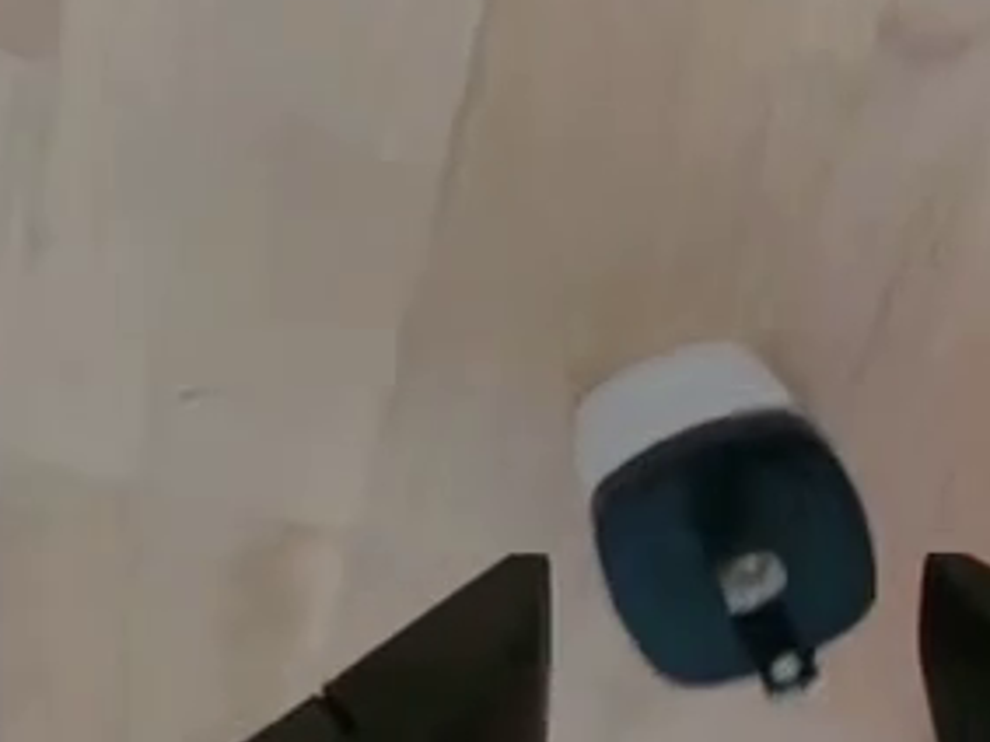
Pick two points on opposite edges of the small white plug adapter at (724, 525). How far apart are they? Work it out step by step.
Real size ≈ 2.7 cm
Edges: (598, 568), (850, 483)
Size in the image = √((850 - 598)² + (568 - 483)²) = 266 px
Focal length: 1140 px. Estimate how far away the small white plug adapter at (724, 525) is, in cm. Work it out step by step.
Depth = focal length × real size / size in the image = 1140 × 2.7 / 266 = 11.6 cm
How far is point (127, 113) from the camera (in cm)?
12.9
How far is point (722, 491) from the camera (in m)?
0.12
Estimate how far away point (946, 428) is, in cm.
15.7
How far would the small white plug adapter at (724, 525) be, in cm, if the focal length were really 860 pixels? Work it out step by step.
Depth = focal length × real size / size in the image = 860 × 2.7 / 266 = 8.7 cm
